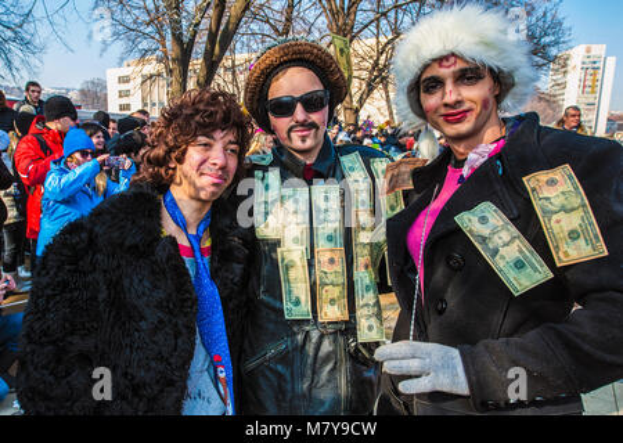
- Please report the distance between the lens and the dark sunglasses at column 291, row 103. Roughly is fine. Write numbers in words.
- One thousand one hundred ninety-one millimetres
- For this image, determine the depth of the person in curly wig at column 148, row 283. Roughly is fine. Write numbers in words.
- Nine hundred sixty-three millimetres
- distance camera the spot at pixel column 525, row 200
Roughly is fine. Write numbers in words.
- Eight hundred twenty-seven millimetres
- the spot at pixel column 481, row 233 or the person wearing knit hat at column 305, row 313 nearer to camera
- The spot at pixel column 481, row 233
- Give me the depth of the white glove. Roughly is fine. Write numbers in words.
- Seven hundred sixty-one millimetres
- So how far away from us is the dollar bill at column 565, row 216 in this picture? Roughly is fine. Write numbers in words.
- Seven hundred seventy-four millimetres
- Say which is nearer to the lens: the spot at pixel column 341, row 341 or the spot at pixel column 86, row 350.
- The spot at pixel column 86, row 350
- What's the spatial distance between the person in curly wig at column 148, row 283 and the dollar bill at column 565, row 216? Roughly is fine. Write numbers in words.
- Seven hundred thirty-five millimetres
